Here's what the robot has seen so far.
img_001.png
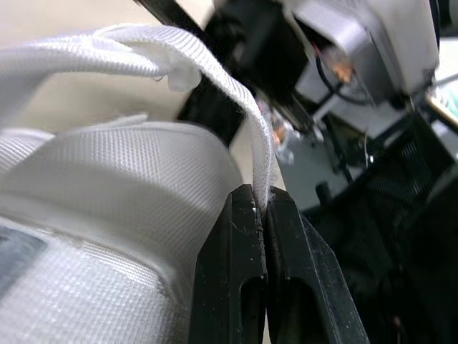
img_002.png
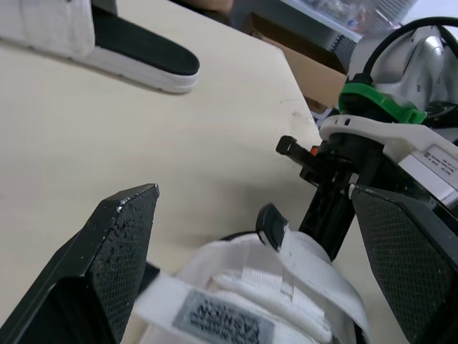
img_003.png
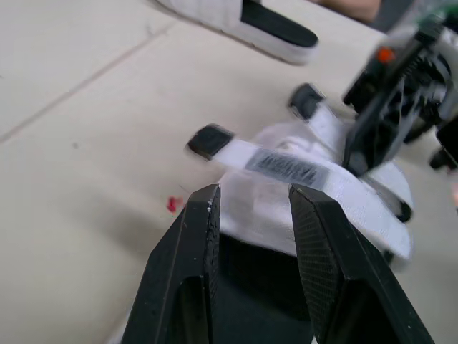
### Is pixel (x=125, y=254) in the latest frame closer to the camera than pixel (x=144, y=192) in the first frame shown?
no

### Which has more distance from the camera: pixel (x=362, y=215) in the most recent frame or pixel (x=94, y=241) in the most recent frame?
pixel (x=94, y=241) in the most recent frame

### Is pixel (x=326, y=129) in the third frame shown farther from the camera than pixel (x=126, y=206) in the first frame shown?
yes

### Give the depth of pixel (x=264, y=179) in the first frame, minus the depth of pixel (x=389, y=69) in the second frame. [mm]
-111 millimetres

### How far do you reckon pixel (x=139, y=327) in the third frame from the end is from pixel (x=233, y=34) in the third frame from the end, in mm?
roughly 129 millimetres

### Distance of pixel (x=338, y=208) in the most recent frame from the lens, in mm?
roughly 75 millimetres

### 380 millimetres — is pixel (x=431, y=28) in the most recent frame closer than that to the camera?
yes

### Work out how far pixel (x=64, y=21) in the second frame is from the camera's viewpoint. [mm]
roughly 240 millimetres

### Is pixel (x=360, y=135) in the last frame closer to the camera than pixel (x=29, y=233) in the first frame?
no

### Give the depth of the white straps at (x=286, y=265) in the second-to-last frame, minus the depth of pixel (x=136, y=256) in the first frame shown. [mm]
43 millimetres

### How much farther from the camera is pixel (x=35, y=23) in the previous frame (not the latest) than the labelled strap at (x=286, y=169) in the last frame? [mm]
97 millimetres

